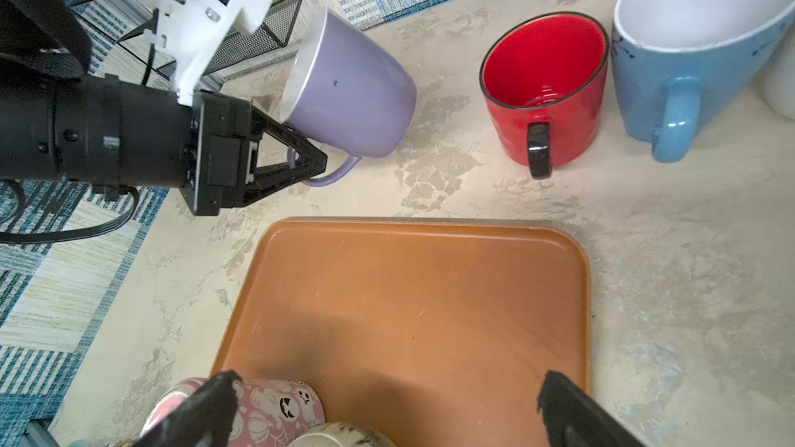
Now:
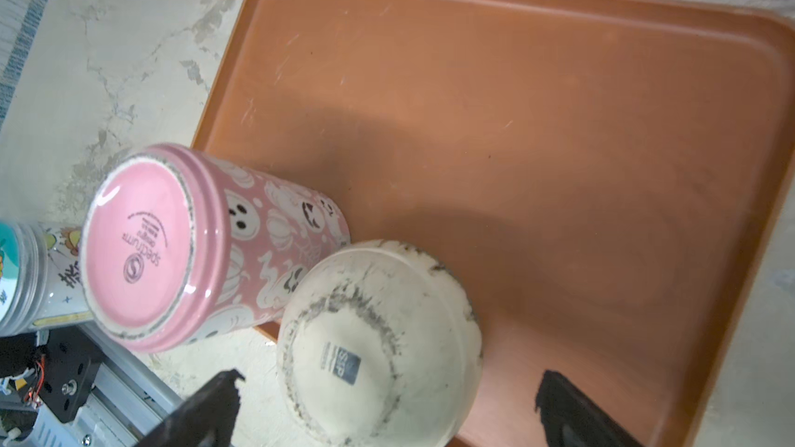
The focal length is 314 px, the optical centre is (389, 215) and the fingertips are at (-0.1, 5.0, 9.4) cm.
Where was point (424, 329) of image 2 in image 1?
out of view
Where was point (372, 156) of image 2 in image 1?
[338, 347]
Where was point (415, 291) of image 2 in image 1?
out of view
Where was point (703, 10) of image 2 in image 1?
[513, 228]
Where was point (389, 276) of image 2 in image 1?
out of view
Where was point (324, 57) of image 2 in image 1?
[306, 278]
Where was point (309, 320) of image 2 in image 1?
out of view
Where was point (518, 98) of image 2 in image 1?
[425, 293]
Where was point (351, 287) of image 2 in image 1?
out of view
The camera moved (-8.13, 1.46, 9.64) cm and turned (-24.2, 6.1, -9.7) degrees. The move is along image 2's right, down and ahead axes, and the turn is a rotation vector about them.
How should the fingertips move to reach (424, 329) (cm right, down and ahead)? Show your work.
In image 1: out of view, so can't triangulate
Depth ≈ 12.2 cm
Right of the camera ≈ 1.4 cm
Down from the camera ≈ 4.1 cm
Offset = (right, down, depth) - fingertips = (1.4, 4.1, 12.2) - (-0.1, 5.0, 9.4) = (1.5, -0.9, 2.8) cm
Between the fingers? no
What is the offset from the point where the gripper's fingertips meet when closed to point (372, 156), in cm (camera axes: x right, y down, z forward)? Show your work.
In image 1: (338, 347)
Lens distortion: small
With the camera's turn undone = (338, 347) rotated by (24.2, -6.1, 9.7) degrees = (298, 197)
Parallax in x = 298 - 372 = -74 px
Pixels from centre = 298 - 389 = -91 px
Depth = (focal length * move right - pixels from centre * move ahead) / parallax = (314 * (-8.13) - (-91) * 9.64) / (-74) = (-2552.82 - (-877.24)) / (-74) = -1675.58 / (-74) = 22.6 cm
Right of the camera ≈ -1.2 cm
Down from the camera ≈ -4.0 cm
Offset = (right, down, depth) - fingertips = (-1.2, -4.0, 22.6) - (-0.1, 5.0, 9.4) = (-1.1, -9.0, 13.2) cm
Between the fingers? no
